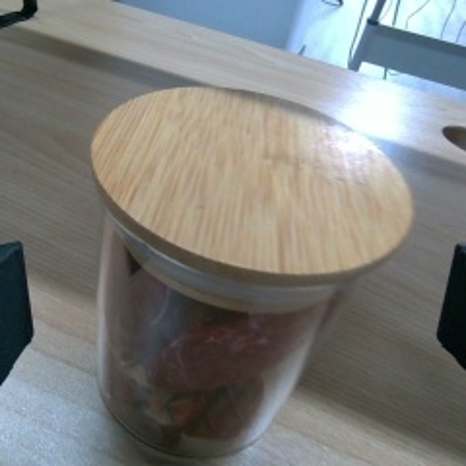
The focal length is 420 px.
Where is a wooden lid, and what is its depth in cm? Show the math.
Position in the image: (245, 185)
Opposite edges: (94, 144), (406, 233)
Size in pixels = √((406 - 94)² + (233 - 144)²) = 324 px
Actual size ≈ 6.6 cm
Depth = focal length · actual size / size in pixels = 420 · 6.6 / 324 = 8.6 cm
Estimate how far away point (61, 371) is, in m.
0.139
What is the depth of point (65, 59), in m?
0.316
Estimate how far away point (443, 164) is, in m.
0.295
